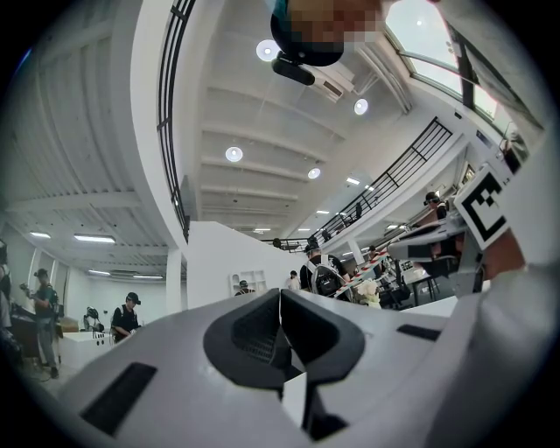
| the spot at pixel (201, 266) distance from lens | 3.42 m |
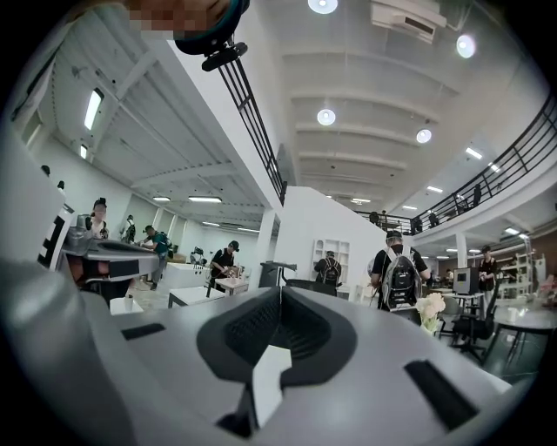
| the spot at pixel (354, 176) distance from lens | 7.00 m |
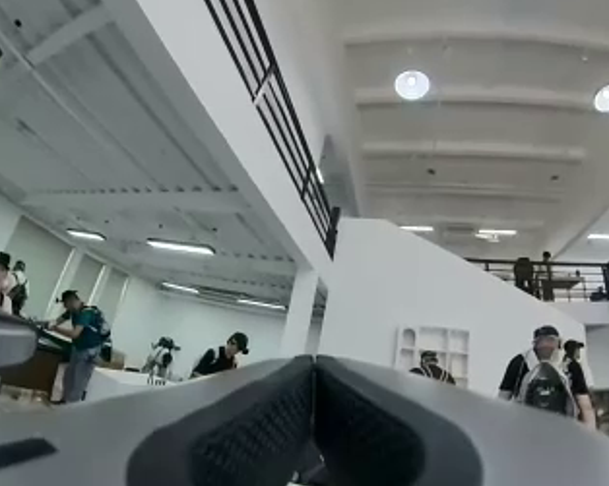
| the spot at pixel (262, 0) distance from lens | 2.68 m |
